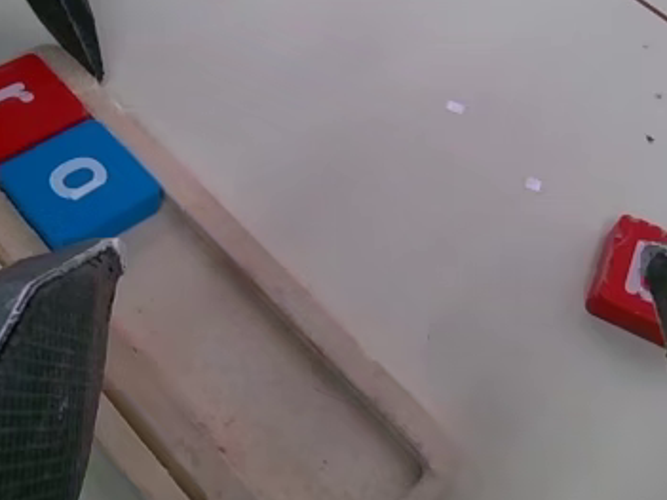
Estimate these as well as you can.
[request] From the viewpoint of this shot, is the spot at pixel [381, 301] under 10 cm away?
[reply] No
[request] Tell me the distance between the spot at pixel [381, 301] and the spot at pixel [52, 291]. In cm, please.
[reply] 11.8 cm
[request] How far back from the lens is the spot at pixel [171, 242] (cm)?
[reply] 19.0 cm
[request] What is the distance between the camera and the spot at pixel [84, 415] (cm)?
[reply] 8.6 cm
[request] Estimate, in the real 3D scene, the distance from the spot at pixel [152, 350] to the spot at pixel [187, 417]. In cm, please.
[reply] 1.8 cm
